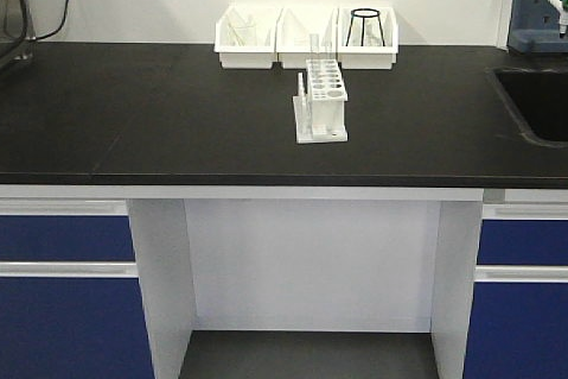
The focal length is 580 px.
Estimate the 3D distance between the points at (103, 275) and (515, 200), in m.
0.83
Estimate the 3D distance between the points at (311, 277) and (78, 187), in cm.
72.1
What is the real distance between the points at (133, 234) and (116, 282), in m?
0.13
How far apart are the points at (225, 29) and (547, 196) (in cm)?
92.9
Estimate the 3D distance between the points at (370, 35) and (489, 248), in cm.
72.8
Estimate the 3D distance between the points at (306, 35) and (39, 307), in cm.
95.7
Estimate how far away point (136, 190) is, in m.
1.09
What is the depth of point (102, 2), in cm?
169.1
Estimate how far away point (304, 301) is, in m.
1.64
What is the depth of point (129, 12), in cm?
171.5
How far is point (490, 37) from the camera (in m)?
1.68
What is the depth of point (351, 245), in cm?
155.2
